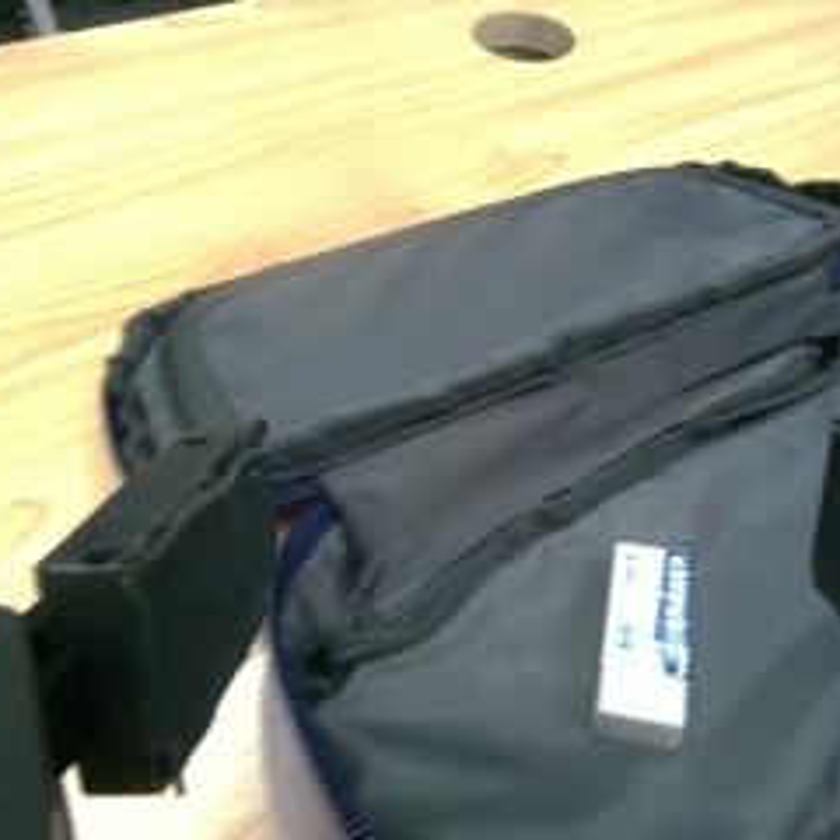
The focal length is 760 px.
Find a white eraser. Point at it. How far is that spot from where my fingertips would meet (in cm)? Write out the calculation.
Where the fingertips would meet: pixel (537, 470), depth ~ 11.4 cm
White eraser: pixel (645, 642), depth ~ 16.0 cm
Forward = object depth - fingertip depth = 16.0 - 11.4 = 4.6 cm
Right of the fingertips ~ 2.7 cm
Down from the fingertips ~ 3.9 cm
Total distance = sqrt(forward**2 + right**2 + down**2) = sqrt(4.6**2 + 2.7**2 + 3.9**2) = 6.6 cm
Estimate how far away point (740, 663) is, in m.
0.17
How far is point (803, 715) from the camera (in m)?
0.16
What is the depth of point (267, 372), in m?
0.18
